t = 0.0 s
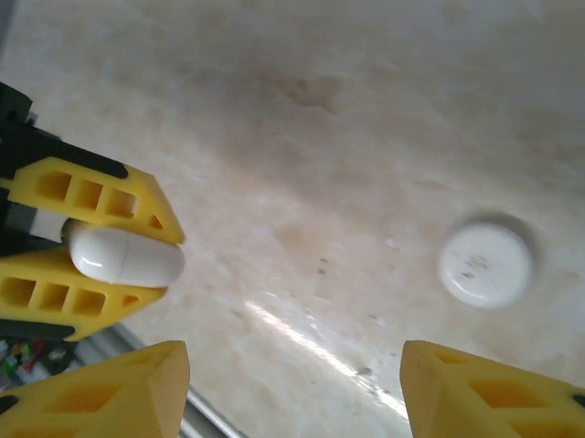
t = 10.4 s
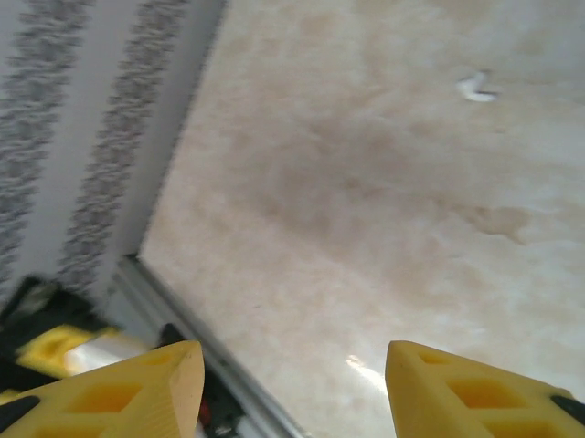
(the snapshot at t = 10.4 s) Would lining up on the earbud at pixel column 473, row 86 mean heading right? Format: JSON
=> {"value": true}
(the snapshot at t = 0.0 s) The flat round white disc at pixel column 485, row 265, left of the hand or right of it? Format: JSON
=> {"value": "right"}
